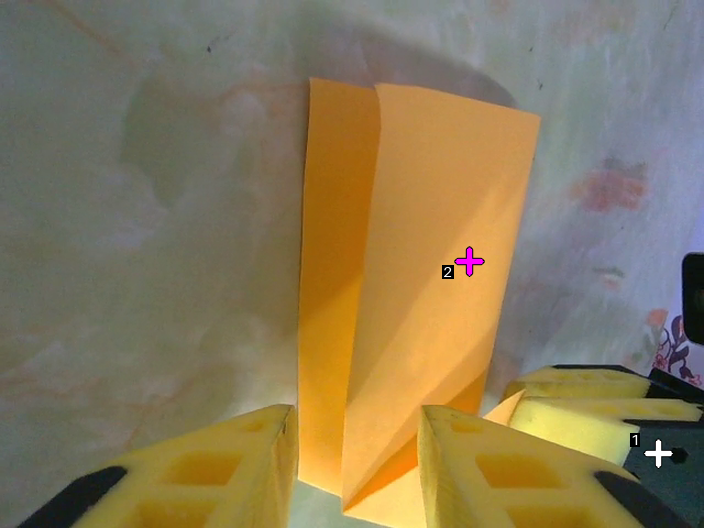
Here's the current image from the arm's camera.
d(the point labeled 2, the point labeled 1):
0.092m.
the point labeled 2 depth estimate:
0.137m.
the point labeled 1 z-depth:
0.143m.
